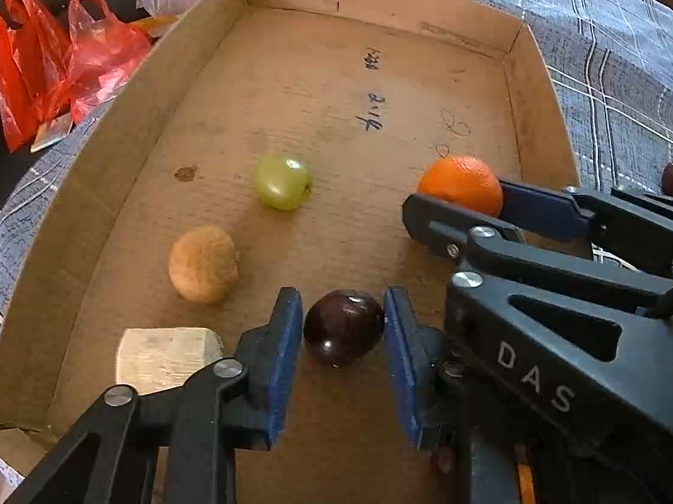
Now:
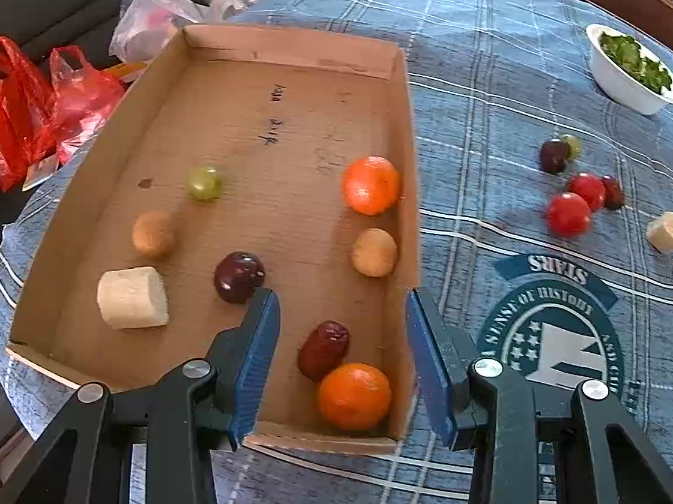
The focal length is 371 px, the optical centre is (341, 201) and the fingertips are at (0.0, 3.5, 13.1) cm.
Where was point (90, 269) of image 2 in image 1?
[103, 305]
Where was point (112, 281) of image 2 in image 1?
[139, 352]
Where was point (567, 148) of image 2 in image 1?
out of view
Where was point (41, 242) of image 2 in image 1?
[27, 258]
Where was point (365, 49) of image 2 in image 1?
[478, 16]
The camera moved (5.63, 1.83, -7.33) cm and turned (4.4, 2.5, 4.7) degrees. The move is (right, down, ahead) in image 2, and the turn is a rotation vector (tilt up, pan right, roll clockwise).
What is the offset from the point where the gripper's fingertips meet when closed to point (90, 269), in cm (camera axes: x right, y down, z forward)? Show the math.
Match in image 1: (103, 305)
Lens distortion: significant, but it mostly cancels in the depth
Without the rotation = (103, 305) rotated by (-4.4, -2.5, -4.7) degrees = (84, 361)
Parallax in y = 361 - 269 = 92 px
Pixels from centre = 361 - 201 = 160 px
Depth = (focal length * move down - pixels from centre * move ahead) / parallax = (371 * 1.83 - 160 * (-7.33)) / 92 = (678.93 - (-1172.8)) / 92 = 1851.73 / 92 = 20.1 cm
Right of the camera ~ -16.5 cm
Down from the camera ~ 4.4 cm
From the fingertips = (right, down, depth) - fingertips = (-16.5, 4.4, 20.1) - (0.0, 3.5, 13.1) = (-16.5, 0.9, 7.0) cm
Is that point where the fingertips would close? no
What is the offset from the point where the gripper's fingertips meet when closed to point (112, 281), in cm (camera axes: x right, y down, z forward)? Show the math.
Match in image 1: (139, 352)
Lens distortion: significant, but it mostly cancels in the depth
Without the rotation = (139, 352) rotated by (-4.4, -2.5, -4.7) degrees = (125, 409)
Parallax in y = 409 - 281 = 128 px
Pixels from centre = 409 - 201 = 208 px
Depth = (focal length * move down - pixels from centre * move ahead) / parallax = (371 * 1.83 - 208 * (-7.33)) / 128 = (678.93 - (-1524.64)) / 128 = 2203.57 / 128 = 17.2 cm
Right of the camera ~ -12.6 cm
Down from the camera ~ 4.4 cm
From the fingertips = (right, down, depth) - fingertips = (-12.6, 4.4, 17.2) - (0.0, 3.5, 13.1) = (-12.6, 0.9, 4.1) cm
Is that point where the fingertips would close? no
